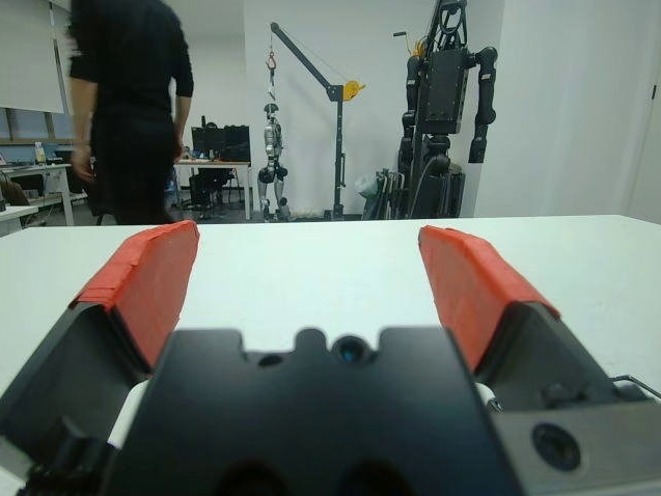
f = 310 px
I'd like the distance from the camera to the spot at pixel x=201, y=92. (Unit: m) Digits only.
3.669
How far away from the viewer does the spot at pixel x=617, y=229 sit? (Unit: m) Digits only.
0.664
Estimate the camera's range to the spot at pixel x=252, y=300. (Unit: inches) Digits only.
12.7
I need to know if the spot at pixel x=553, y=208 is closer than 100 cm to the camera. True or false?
false
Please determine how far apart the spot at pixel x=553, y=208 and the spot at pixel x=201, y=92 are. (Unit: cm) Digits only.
369.4
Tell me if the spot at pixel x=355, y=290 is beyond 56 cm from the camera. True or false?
false
